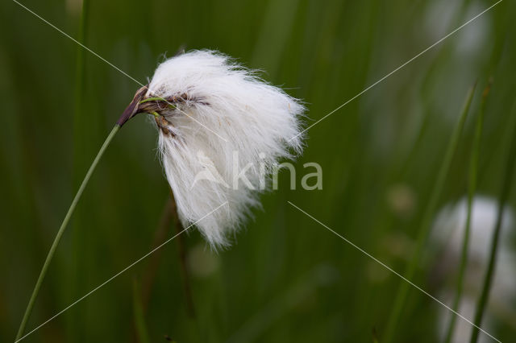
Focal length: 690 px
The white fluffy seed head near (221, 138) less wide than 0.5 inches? nope
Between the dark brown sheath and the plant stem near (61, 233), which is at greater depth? the dark brown sheath
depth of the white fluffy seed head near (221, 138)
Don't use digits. six inches
